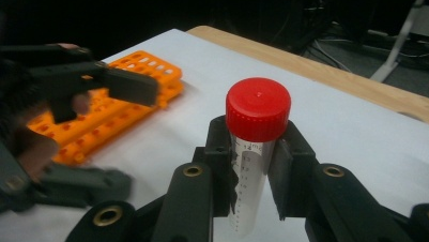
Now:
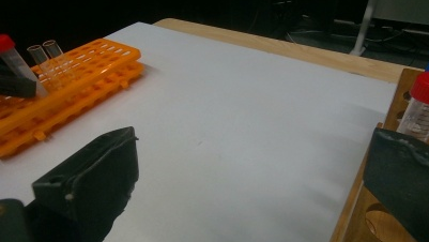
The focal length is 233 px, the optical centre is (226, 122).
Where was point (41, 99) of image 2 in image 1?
[84, 120]
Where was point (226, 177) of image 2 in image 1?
[275, 233]
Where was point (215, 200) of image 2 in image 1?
out of view
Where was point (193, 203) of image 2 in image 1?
out of view
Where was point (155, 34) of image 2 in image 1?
[192, 46]
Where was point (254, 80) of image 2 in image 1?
[299, 114]
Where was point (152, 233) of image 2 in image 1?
out of view
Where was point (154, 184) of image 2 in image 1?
hidden
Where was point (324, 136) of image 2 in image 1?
[382, 195]
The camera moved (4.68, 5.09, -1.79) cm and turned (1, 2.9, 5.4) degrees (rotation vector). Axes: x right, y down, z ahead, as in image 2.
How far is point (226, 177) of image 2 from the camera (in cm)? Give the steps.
In image 1: (275, 233)
Lens distortion: small
With the camera's turn undone = (275, 233) rotated by (-1, -2.9, -5.4) degrees = (274, 232)
Parallax in y = 232 - 177 = 55 px
Pixels from centre = 232 - 122 = 110 px
Depth = (focal length · move down - pixels from centre · move ahead) / parallax = (233 · 5.09 - 110 · (-1.79)) / 55 = (1185.97 - (-196.9)) / 55 = 1382.87 / 55 = 25.1 cm
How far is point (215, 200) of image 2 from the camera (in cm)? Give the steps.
In image 1: out of view, so can't triangulate
Depth ≈ 22.8 cm
